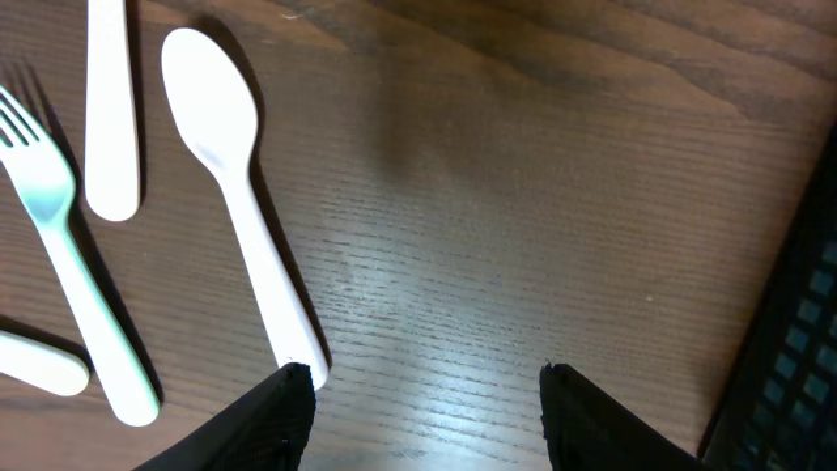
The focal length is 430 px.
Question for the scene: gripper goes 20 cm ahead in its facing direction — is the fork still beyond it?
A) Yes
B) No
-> B) No
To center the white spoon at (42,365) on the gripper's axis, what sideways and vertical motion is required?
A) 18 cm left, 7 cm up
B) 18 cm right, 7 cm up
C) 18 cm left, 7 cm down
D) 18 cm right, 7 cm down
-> C) 18 cm left, 7 cm down
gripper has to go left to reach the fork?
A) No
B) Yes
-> B) Yes
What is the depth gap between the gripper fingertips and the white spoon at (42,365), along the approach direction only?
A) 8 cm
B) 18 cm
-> A) 8 cm
